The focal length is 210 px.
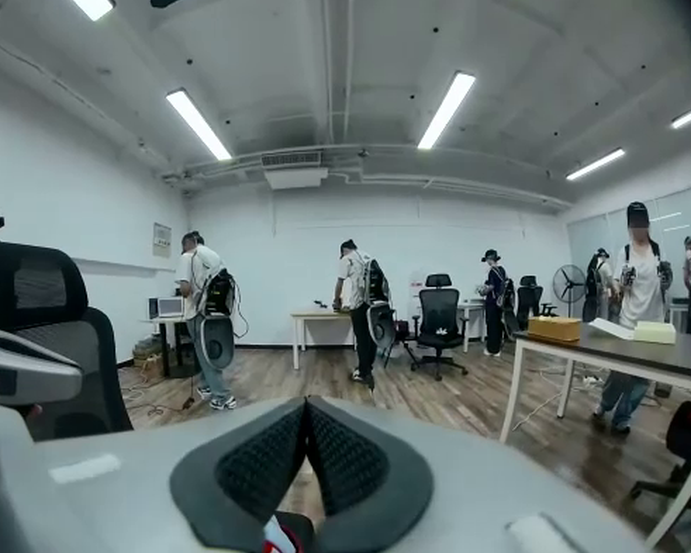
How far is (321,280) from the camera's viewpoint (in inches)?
141.70

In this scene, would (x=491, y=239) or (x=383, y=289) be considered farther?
(x=491, y=239)

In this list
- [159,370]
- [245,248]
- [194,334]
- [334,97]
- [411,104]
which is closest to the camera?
[194,334]

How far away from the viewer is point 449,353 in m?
3.177

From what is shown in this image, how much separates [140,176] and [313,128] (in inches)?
108.76

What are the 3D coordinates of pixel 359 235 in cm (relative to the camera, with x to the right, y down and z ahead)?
(25.2, -71.0, 371.5)

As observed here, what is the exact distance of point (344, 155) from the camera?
10.488ft

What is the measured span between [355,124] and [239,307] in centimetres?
362.2

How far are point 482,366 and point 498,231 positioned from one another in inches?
111.39

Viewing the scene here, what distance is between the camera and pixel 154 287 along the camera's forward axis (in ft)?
8.465

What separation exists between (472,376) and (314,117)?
12.995ft

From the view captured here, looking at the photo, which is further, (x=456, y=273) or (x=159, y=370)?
(x=456, y=273)

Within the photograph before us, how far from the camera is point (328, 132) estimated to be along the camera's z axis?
111.44 inches

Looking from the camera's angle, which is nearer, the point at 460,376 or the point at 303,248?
the point at 460,376

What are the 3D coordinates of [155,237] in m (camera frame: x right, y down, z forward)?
(-3.001, -0.697, 2.570)

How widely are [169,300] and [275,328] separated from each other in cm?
179.8

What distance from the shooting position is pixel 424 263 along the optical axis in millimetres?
3766

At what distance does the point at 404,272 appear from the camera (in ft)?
12.212

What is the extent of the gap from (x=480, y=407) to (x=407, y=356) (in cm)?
156.6

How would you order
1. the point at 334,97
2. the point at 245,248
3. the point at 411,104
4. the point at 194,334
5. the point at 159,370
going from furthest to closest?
the point at 245,248 → the point at 411,104 → the point at 334,97 → the point at 159,370 → the point at 194,334

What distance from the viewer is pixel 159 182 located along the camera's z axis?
101.61 inches

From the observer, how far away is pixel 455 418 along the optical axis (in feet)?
4.795

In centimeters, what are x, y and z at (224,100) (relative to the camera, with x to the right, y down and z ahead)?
(-141.2, -228.0, 199.1)
